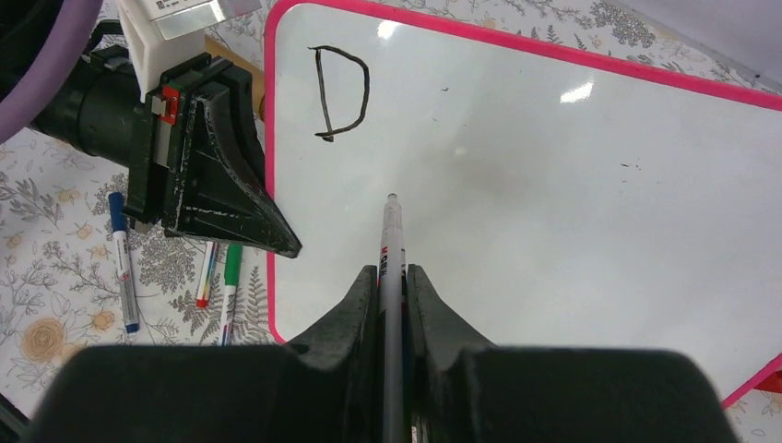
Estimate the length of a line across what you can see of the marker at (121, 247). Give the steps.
Real size ≈ 14.2 cm
Edge pixels: (114, 192), (132, 332)
Size in the image = sqrt((132 - 114)^2 + (332 - 192)^2) = 141 px
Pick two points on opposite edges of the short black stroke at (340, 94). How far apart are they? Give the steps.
Real size ≈ 4.7 cm
Edge pixels: (337, 48), (344, 131)
Size in the image = sqrt((344 - 337)^2 + (131 - 48)^2) = 83 px
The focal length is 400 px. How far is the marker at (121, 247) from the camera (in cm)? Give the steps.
Distance from the camera = focal length * real size / size in the image = 400 * 14.2 / 141 = 40.3 cm
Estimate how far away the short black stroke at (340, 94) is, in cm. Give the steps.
Distance from the camera = focal length * real size / size in the image = 400 * 4.7 / 83 = 22.7 cm
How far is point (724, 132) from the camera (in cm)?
20.5
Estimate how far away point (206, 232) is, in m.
0.27
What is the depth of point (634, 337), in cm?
26.6
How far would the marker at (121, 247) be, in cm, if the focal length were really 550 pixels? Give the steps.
Distance from the camera = focal length * real size / size in the image = 550 * 14.2 / 141 = 55.4 cm
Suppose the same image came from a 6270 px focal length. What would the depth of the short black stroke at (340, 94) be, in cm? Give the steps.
Distance from the camera = focal length * real size / size in the image = 6270 * 4.7 / 83 = 355.0 cm
